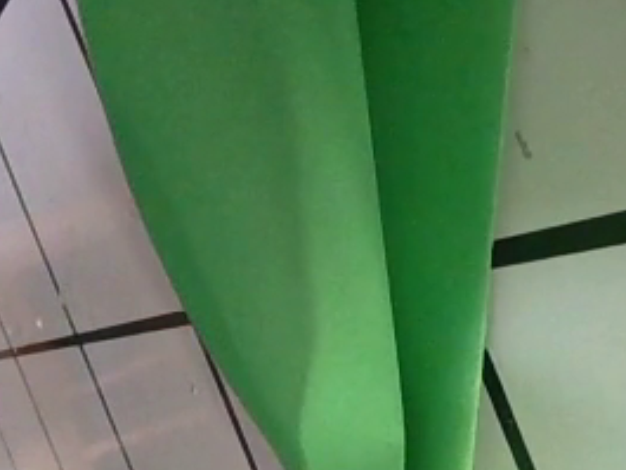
Question: How far from the camera would you say the spot at pixel (107, 12) is (millimeters)?
Answer: 87 millimetres

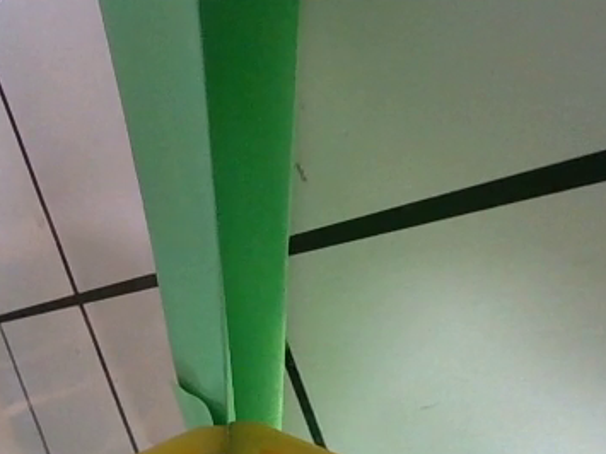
Question: How far from the camera would you say the spot at pixel (468, 217) is (millimeters)?
Answer: 109 millimetres

